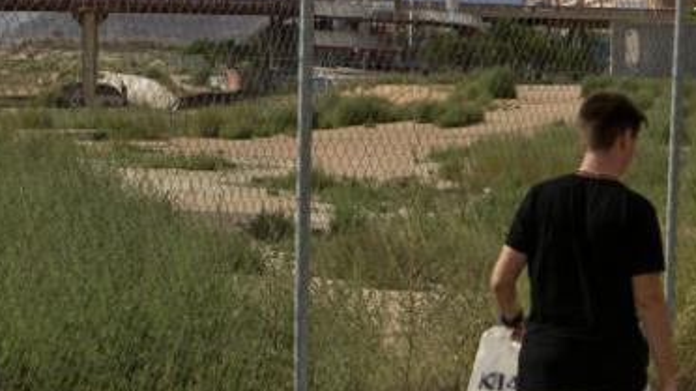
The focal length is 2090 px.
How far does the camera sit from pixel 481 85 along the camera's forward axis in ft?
28.9

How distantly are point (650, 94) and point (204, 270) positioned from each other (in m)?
3.93

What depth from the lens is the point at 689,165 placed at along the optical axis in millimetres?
16962

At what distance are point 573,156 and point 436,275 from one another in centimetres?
112

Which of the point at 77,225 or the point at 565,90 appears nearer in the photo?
the point at 77,225

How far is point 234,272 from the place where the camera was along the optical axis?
773 cm

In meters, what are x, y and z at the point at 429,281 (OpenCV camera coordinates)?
(0.35, 0.37, 9.02)

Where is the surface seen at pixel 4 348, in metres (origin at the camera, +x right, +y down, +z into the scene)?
(-1.08, 0.48, 6.54)

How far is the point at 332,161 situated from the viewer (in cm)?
834

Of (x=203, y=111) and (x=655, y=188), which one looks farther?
(x=655, y=188)

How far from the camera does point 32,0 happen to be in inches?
231

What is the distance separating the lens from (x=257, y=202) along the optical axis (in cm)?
795

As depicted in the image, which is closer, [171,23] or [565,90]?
[171,23]

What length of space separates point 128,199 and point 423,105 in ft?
5.29

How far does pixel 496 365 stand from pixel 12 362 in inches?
63.3

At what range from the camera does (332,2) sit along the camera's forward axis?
7.60m

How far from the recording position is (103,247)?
7.00m

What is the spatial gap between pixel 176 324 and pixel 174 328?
15mm

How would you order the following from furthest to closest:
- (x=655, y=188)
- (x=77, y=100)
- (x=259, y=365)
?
1. (x=655, y=188)
2. (x=259, y=365)
3. (x=77, y=100)

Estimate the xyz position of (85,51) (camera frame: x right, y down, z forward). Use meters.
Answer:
(-0.80, -0.44, 6.33)

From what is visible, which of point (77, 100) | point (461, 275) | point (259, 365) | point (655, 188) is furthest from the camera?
point (655, 188)

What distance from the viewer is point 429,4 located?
27.0 feet

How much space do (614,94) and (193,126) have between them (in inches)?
53.2
